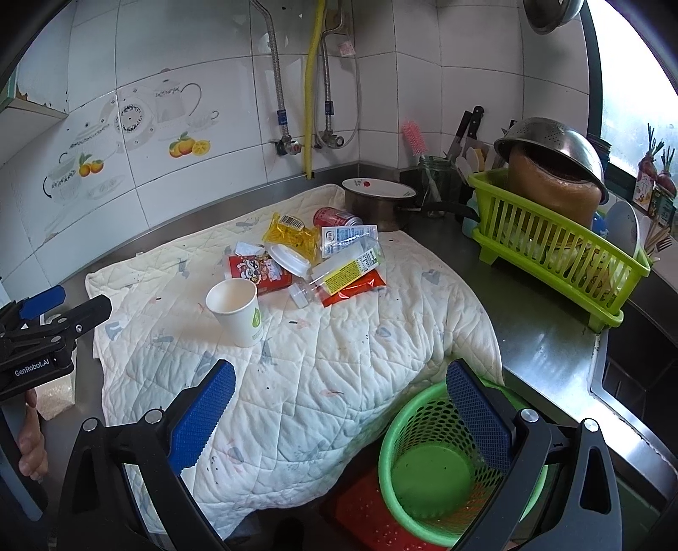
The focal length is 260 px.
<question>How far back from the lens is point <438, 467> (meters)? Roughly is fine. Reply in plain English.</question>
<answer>Point <438, 467> has a depth from the camera of 0.44 meters.</answer>
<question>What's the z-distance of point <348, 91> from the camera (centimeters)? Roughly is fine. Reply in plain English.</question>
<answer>From the lens, point <348, 91> is about 61 centimeters away.</answer>
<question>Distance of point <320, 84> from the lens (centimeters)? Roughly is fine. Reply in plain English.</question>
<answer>Point <320, 84> appears at a camera distance of 54 centimeters.</answer>
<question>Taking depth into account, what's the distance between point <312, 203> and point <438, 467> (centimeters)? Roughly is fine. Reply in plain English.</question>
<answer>Point <312, 203> and point <438, 467> are 74 centimeters apart.</answer>
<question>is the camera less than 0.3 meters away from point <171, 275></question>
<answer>nope</answer>
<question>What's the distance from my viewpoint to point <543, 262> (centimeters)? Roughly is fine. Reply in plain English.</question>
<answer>In this image, the depth of point <543, 262> is roughly 39 centimeters.</answer>
